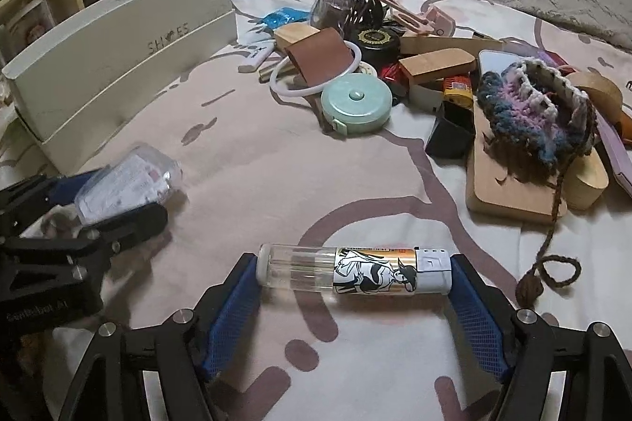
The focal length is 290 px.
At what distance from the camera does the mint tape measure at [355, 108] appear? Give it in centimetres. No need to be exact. 19 cm
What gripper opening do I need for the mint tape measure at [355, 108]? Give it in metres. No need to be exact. 0.05 m
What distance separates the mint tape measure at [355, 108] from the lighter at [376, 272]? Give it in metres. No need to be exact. 0.12 m
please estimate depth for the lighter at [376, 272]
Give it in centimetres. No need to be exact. 11 cm
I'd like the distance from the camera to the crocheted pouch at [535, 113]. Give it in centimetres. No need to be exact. 14 cm
